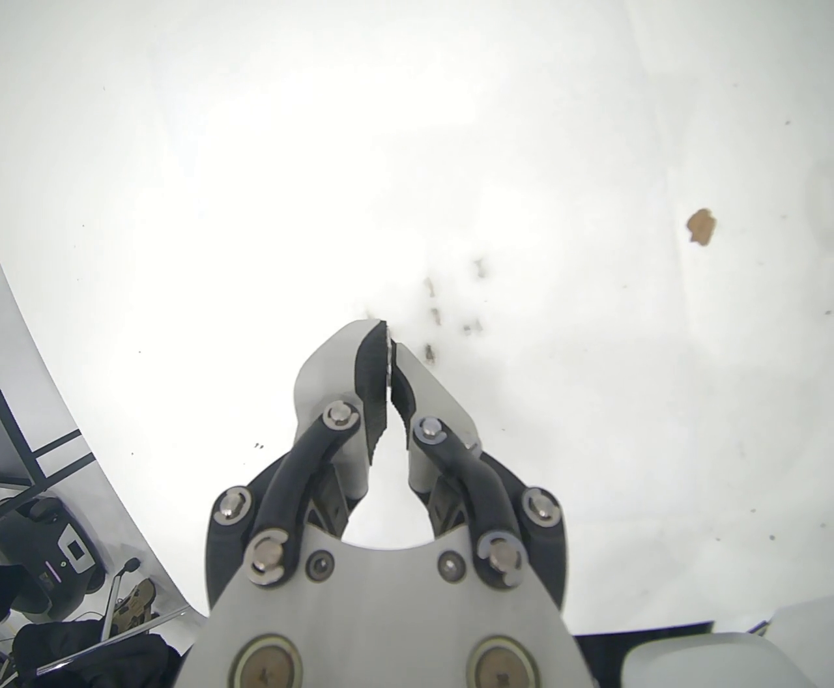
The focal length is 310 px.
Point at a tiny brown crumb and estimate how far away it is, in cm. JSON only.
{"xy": [702, 223], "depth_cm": 11.8}
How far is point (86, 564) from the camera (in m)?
1.320
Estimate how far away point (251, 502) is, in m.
0.073
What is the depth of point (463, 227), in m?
0.137
